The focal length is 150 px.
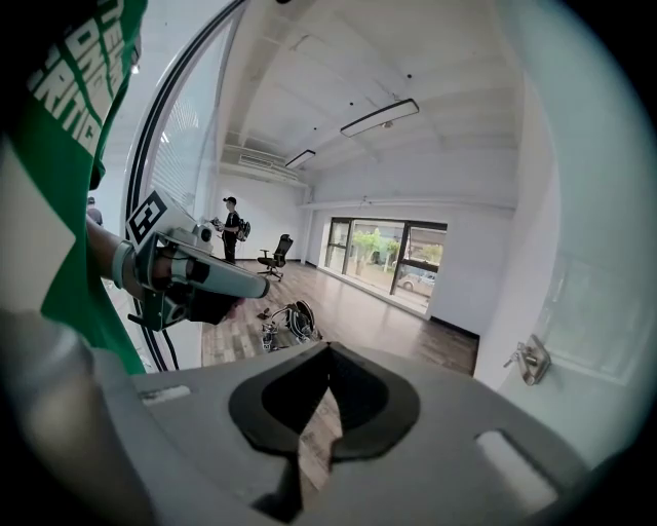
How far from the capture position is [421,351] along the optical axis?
164.6 cm

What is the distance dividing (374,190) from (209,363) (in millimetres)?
4053

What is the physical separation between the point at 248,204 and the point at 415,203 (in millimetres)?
4463

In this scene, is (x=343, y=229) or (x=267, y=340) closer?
(x=267, y=340)

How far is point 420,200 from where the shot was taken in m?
2.261

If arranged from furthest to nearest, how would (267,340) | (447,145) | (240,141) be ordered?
(240,141) > (447,145) > (267,340)

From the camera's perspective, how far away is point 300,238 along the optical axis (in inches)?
217.50

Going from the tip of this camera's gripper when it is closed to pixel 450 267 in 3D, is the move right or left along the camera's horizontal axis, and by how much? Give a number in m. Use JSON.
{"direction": "right", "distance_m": 2.033}

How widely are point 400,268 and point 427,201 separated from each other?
1.555 meters

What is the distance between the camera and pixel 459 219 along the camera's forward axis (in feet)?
6.898

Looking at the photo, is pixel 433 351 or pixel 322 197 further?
pixel 322 197

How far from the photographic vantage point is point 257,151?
338.5 centimetres

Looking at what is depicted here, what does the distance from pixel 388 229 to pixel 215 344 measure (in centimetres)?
377.9

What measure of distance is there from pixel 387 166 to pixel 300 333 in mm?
3643

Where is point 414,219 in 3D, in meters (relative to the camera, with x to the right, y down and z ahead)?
(1.687, -0.909, 2.851)

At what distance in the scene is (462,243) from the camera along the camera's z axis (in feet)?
6.803

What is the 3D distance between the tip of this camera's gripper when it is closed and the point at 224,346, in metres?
1.770

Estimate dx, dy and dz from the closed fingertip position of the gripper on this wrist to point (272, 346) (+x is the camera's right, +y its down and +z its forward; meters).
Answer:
(-0.605, 0.816, 1.366)

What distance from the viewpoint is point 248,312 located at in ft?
6.535

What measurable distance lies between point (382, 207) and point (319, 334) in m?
3.111

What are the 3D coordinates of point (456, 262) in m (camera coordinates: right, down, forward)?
(2.084, -0.032, 2.168)

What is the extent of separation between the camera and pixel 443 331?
2.123 metres

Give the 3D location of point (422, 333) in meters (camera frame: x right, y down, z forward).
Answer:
(1.406, 1.057, 2.065)

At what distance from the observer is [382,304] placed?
303.8 cm

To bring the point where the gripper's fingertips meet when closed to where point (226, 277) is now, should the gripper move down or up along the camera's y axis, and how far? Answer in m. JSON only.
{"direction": "up", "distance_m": 0.040}

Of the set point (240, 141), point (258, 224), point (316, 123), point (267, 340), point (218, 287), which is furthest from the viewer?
point (258, 224)

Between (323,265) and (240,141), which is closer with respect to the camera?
(240,141)
